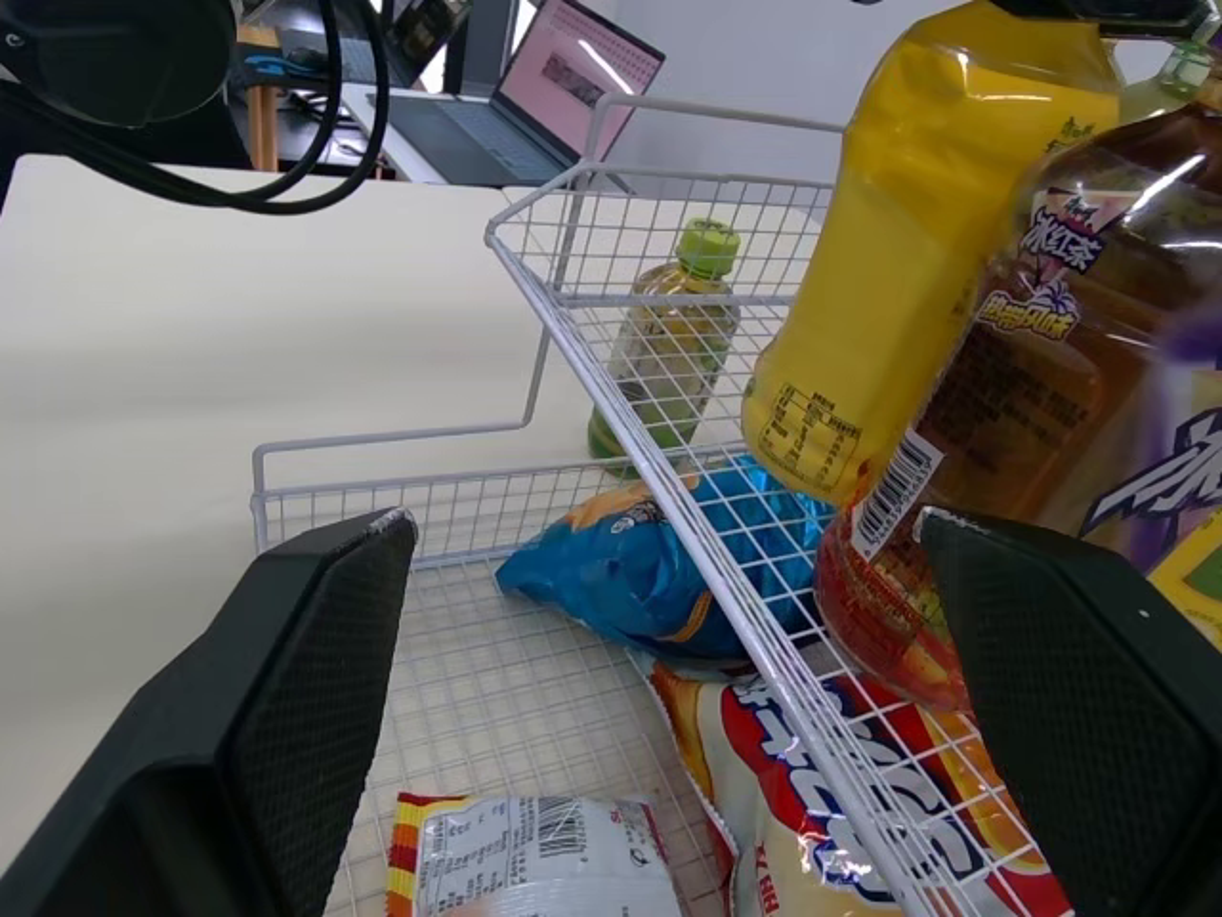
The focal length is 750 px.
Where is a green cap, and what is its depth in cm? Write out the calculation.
Position in the image: (707, 249)
Edge pixels: (679, 238), (734, 256)
Apparent size = sqrt((734 - 679)^2 + (256 - 238)^2) = 58 px
Physical size ≈ 2.8 cm
Depth = focal length * physical size / apparent size = 750 * 2.8 / 58 = 36.2 cm
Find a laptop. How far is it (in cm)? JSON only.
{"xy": [516, 138], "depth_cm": 117.9}
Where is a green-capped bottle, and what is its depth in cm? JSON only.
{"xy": [669, 354], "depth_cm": 37.5}
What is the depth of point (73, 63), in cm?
21.1
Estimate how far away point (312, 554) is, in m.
0.076
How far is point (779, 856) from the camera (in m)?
0.221
